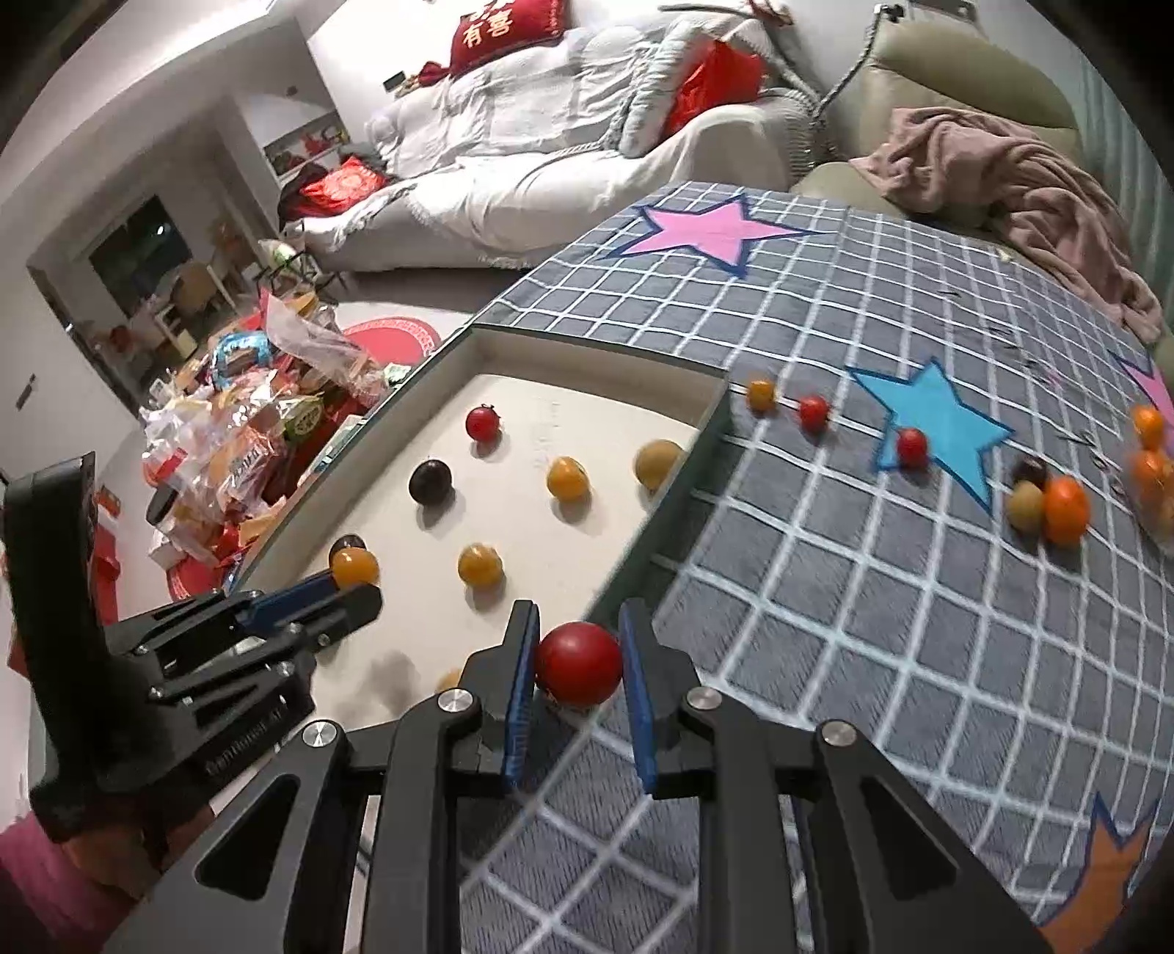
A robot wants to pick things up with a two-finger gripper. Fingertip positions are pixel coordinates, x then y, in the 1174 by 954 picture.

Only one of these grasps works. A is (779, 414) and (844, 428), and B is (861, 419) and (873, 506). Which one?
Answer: A

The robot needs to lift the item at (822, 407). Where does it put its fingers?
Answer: [[781, 410], [843, 426]]

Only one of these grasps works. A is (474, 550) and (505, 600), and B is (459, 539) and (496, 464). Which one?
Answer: A

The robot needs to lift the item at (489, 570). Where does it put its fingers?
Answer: [[459, 538], [524, 617]]

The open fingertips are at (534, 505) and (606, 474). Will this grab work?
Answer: Yes

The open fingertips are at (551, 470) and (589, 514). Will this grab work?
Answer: Yes

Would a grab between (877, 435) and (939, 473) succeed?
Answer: Yes

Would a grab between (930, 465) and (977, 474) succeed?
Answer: No

